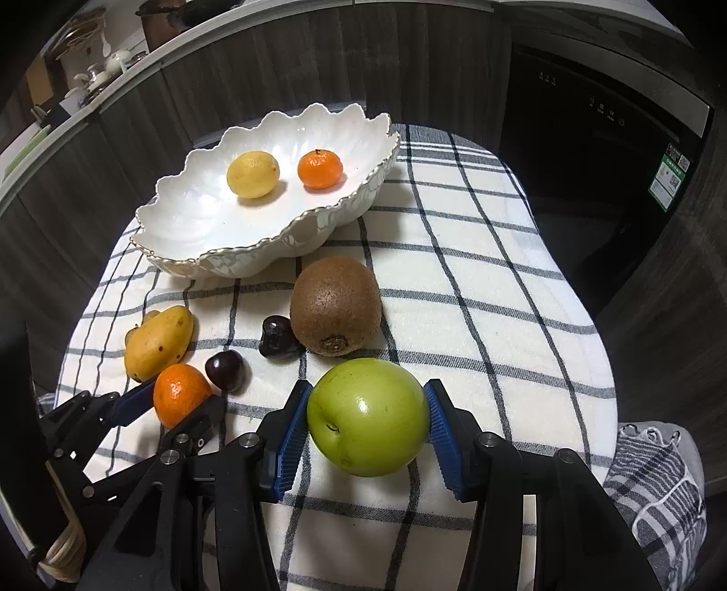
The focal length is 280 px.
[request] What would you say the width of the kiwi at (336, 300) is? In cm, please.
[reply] 5.3
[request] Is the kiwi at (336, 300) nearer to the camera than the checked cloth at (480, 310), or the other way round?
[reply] kiwi
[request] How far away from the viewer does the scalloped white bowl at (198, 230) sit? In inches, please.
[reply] 10.4
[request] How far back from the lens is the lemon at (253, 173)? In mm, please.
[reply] 244
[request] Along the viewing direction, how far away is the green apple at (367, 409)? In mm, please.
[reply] 90
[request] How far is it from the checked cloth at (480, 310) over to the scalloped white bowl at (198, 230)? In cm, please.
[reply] 29.7
